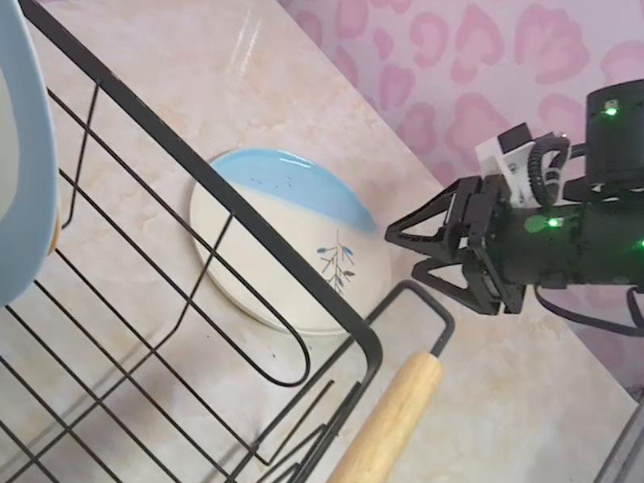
Q1. Tell me the distance between the camera and the surface at (526, 317).
A) 15.6 in B) 39.1 in C) 24.7 in
A1. C

Q2. For the log: distance between the surface at (235, 431) and the surface at (412, 20)?
A) 15.0 in B) 22.1 in
A2. B

Q3. Measure how far the surface at (114, 373) and the surface at (526, 317) are from each other.
A) 18.0 in B) 26.2 in C) 38.1 in
A3. A

Q4. How far is the surface at (406, 151) to the surface at (481, 440)?
A) 14.1 in B) 27.2 in
A4. A

Q5. How much distance separates the camera from the surface at (481, 440)?
A) 34.7 in B) 11.0 in C) 19.5 in D) 61.6 in
A5. C

Q6. What is the distance between the camera and the surface at (114, 373)?
A) 6.9 in B) 3.3 in C) 14.7 in
A6. C

